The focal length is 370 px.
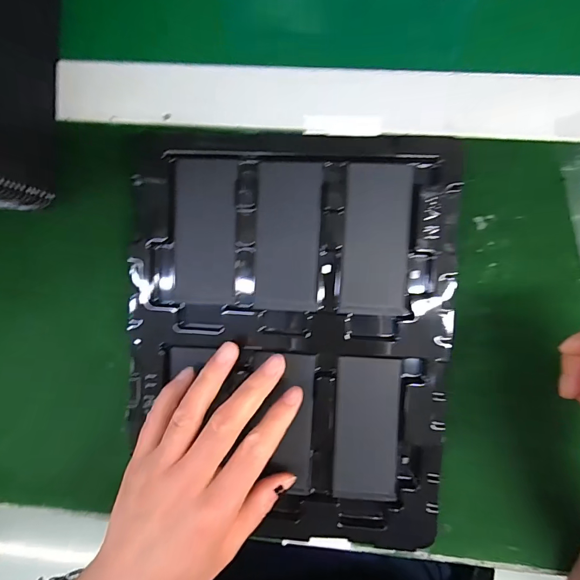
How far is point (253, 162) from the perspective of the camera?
0.256 metres

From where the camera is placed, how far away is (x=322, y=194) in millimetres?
249

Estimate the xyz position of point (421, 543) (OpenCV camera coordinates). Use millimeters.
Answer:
(89, 172, 254)

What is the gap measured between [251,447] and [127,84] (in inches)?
10.15

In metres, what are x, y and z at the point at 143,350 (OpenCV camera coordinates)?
(-0.103, 0.043, 0.263)

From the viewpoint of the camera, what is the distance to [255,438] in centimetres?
22.6

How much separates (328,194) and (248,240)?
62mm

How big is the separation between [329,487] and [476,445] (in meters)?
0.108

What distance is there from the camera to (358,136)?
9.89 inches

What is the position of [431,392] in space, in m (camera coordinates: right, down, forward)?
(0.094, 0.068, 0.250)

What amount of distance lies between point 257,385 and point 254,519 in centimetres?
8.9

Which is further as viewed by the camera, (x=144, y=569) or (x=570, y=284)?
(x=570, y=284)

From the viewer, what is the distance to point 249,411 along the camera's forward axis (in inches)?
8.85

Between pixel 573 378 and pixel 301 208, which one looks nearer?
pixel 573 378

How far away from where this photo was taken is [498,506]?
0.262m

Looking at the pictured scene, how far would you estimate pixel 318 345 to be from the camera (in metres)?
0.260

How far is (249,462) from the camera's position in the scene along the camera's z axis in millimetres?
223

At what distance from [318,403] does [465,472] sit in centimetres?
11.9

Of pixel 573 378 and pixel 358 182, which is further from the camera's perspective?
pixel 358 182

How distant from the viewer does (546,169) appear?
0.811 feet

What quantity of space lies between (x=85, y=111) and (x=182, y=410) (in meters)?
0.218
